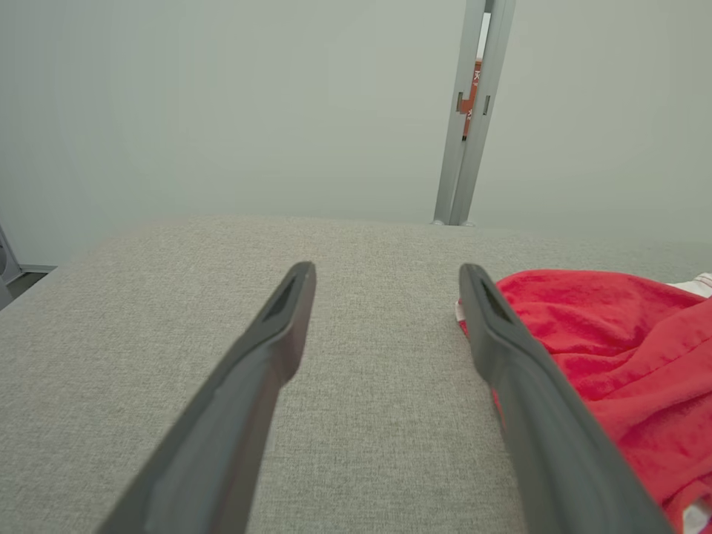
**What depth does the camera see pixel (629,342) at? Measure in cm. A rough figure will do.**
Roughly 25 cm.

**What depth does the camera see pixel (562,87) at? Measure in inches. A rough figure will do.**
The depth is 25 in.

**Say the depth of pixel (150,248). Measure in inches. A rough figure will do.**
The camera is 16 in from pixel (150,248).

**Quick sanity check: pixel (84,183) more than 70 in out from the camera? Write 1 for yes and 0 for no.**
0

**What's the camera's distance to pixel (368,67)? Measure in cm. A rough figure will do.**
Somewhere near 63 cm.

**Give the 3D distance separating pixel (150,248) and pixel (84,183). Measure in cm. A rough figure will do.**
It comes to 53 cm.

